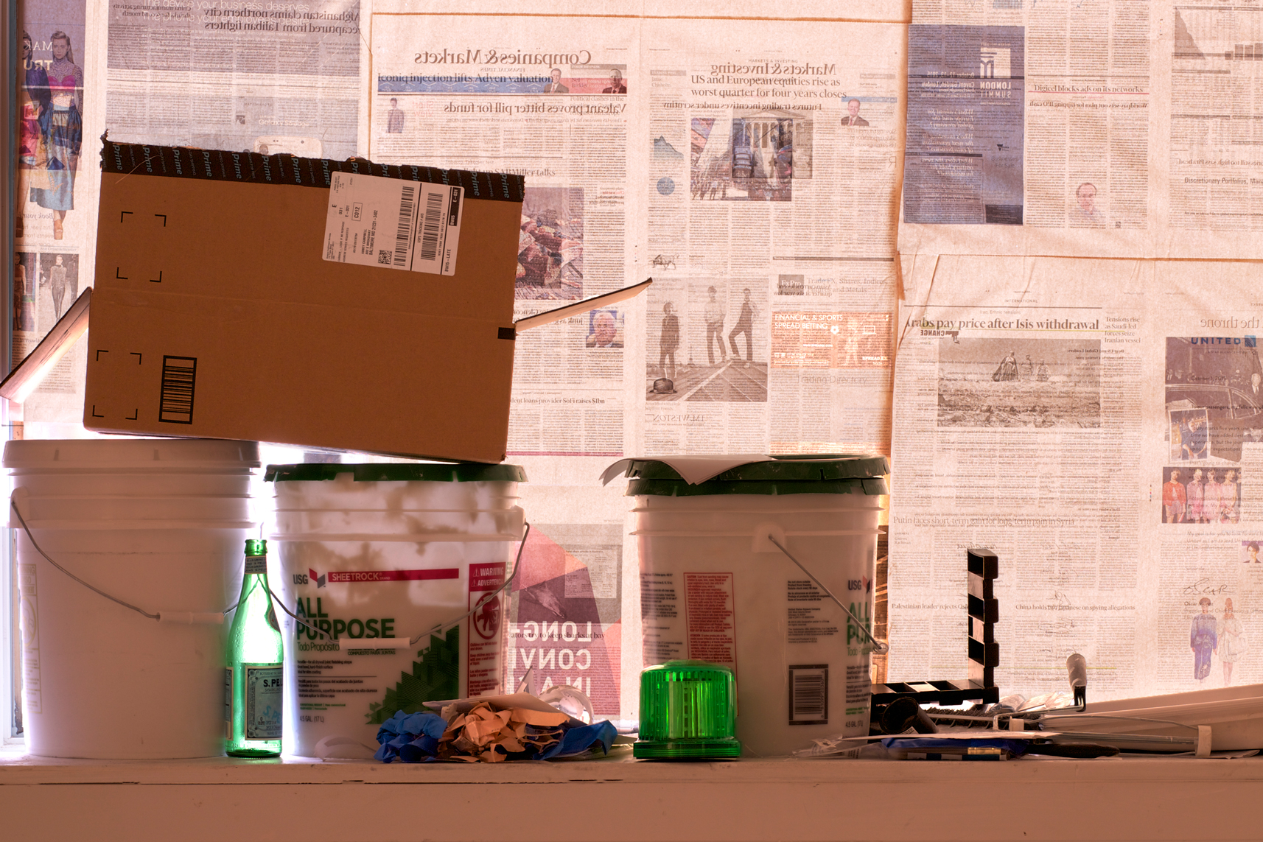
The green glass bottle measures 6 cm across.
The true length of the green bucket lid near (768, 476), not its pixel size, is 31 cm.
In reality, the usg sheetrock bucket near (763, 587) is 29 cm wide.
